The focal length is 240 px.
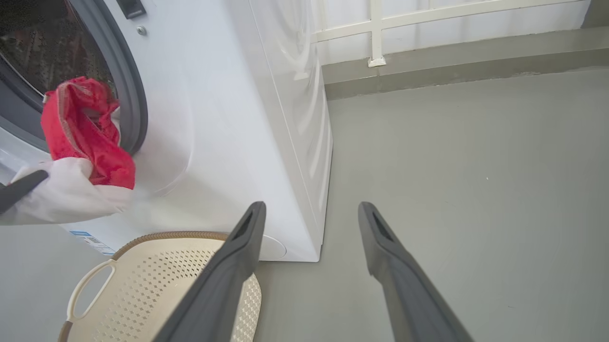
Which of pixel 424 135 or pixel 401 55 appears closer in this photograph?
pixel 424 135

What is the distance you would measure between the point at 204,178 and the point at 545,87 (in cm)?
99.3

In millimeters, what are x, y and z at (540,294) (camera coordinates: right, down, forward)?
(367, 191, 339)

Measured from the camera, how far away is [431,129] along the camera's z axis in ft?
2.239

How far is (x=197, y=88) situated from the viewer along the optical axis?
0.228 metres

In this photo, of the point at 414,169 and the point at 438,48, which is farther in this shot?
the point at 438,48

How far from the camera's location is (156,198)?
0.375m

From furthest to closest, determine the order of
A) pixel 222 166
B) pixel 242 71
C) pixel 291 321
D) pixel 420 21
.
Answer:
pixel 420 21
pixel 291 321
pixel 222 166
pixel 242 71

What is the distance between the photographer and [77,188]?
23.0cm

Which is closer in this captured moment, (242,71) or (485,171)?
(242,71)

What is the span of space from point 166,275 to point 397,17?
1042 millimetres

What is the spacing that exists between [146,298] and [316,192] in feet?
1.317

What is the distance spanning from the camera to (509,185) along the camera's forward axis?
0.491 metres

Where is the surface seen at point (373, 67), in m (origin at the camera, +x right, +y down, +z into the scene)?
(0.277, -0.403, 0.904)

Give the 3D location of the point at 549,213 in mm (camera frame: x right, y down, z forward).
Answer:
(471, 81, 423)

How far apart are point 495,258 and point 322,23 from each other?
2.888ft

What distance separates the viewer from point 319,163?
48.4 centimetres

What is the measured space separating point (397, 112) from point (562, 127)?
0.417m

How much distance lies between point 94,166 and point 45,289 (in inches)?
25.35

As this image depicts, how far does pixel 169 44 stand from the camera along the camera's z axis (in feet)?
0.704

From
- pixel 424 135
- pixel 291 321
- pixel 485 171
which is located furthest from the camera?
pixel 424 135

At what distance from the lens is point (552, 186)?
1.507ft

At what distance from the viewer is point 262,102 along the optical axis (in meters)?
0.234
